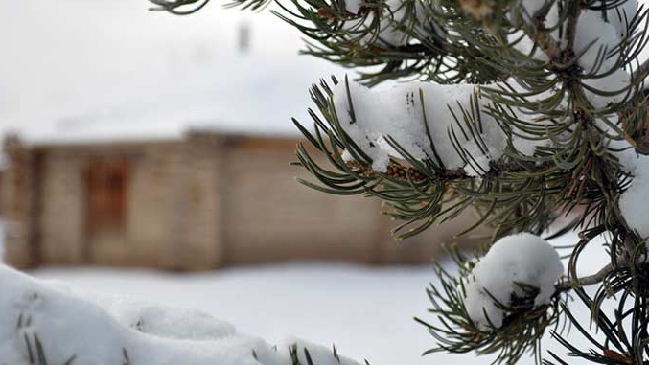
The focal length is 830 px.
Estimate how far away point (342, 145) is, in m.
0.48
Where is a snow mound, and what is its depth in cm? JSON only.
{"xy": [511, 277], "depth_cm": 54.9}
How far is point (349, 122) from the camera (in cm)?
47.2
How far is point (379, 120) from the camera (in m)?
0.47
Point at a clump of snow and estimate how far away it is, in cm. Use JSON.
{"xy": [411, 124], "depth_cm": 47.5}
